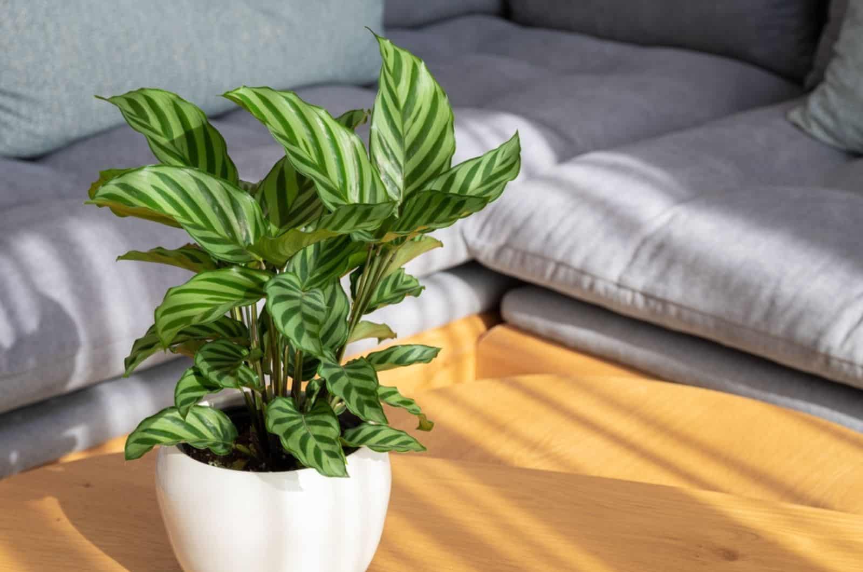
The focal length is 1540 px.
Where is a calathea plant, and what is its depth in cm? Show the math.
Pixel: (295, 261)
Edges: (216, 452), (388, 41)
Size in the image = √((388 − 216)² + (452 − 41)²) = 446 px
True size ≈ 33.8 cm
Depth = focal length × true size / size in the image = 1540 × 33.8 / 446 = 116.7 cm
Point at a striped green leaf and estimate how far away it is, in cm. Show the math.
Pixel: (192, 206)
Edges: (112, 179), (264, 234)
Size in the image = √((264 − 112)² + (234 − 179)²) = 162 px
True size ≈ 11.7 cm
Depth = focal length × true size / size in the image = 1540 × 11.7 / 162 = 111.2 cm
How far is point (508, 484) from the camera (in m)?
1.435
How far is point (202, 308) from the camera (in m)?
1.096
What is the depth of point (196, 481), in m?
1.167
